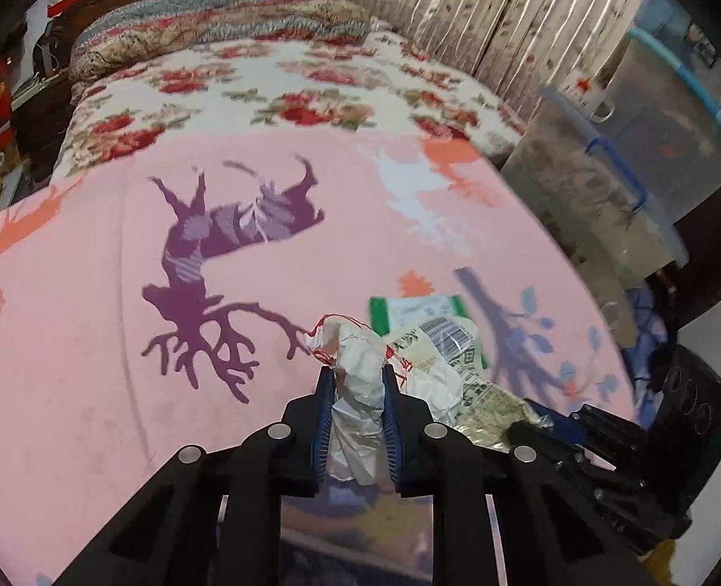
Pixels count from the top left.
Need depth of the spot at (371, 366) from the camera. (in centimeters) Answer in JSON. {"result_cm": 11.5}
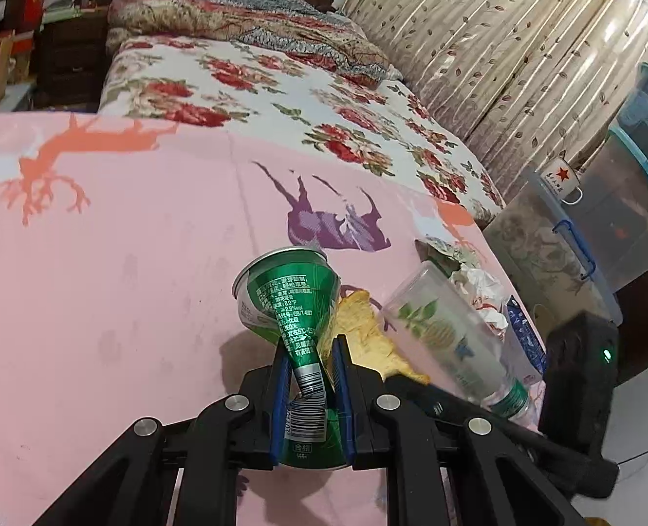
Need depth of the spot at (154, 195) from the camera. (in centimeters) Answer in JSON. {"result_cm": 23.0}
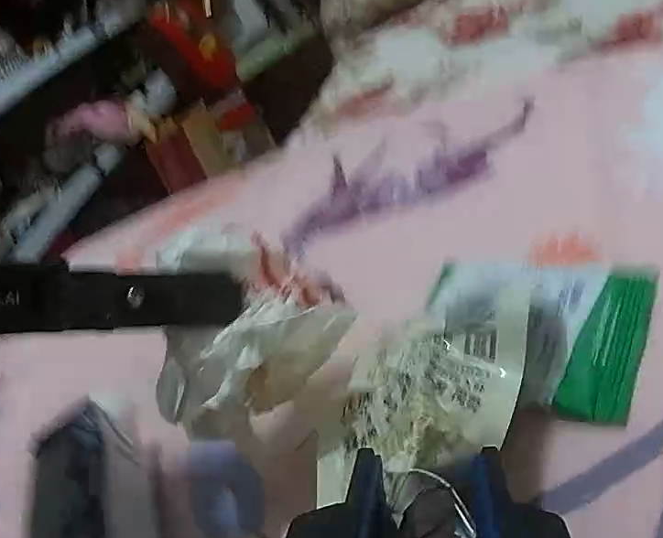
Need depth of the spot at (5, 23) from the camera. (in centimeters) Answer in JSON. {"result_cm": 145.8}
